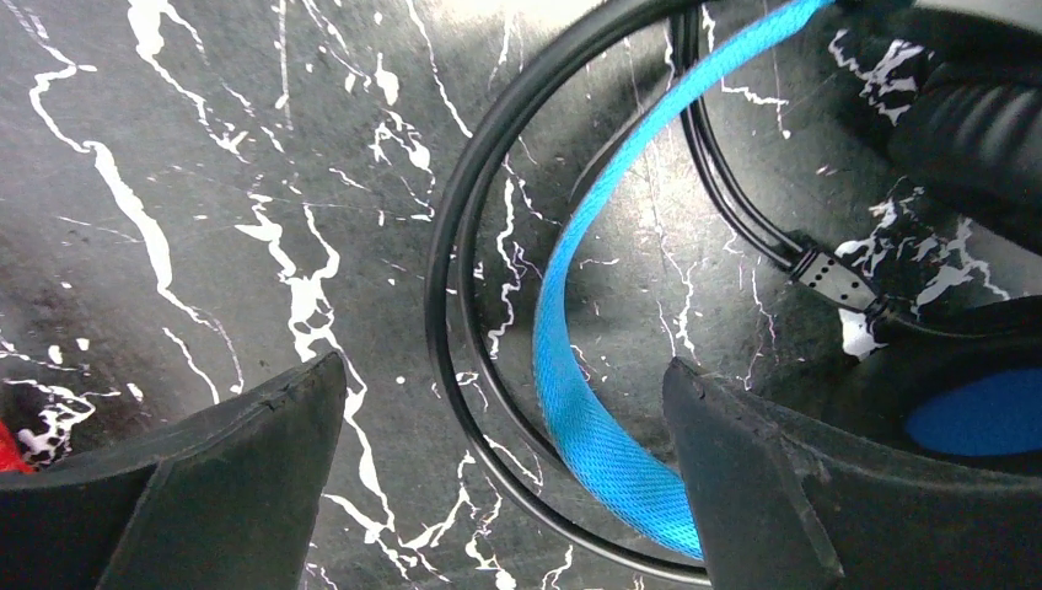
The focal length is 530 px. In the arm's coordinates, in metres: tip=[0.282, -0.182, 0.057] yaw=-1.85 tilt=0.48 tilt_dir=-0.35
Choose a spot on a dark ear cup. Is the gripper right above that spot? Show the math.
Dark ear cup: pixel (967, 134)
Spot straight below the gripper: (500, 306)
Gap right in the picture: about 0.100 m
Gap up in the picture: about 0.063 m
Picture right, in the arm's axes = (cos(yaw), sin(yaw)) = (cos(-1.85), sin(-1.85)) = (-0.276, -0.961)
Picture up, in the arm's axes = (-sin(yaw), cos(yaw)) = (0.961, -0.276)
Move = gap right * picture right + gap up * picture up = 0.100 * (-0.276, -0.961) + 0.063 * (0.961, -0.276) = (0.033, -0.113) m
Target = tip + move = (0.282, -0.182) + (0.033, -0.113) = (0.315, -0.295) m
Distance to move = sqrt(0.033^2 + (-0.113)^2) = 0.118 m
Lined up (within 0.02 m)? 0.118 >= 0.02, so no
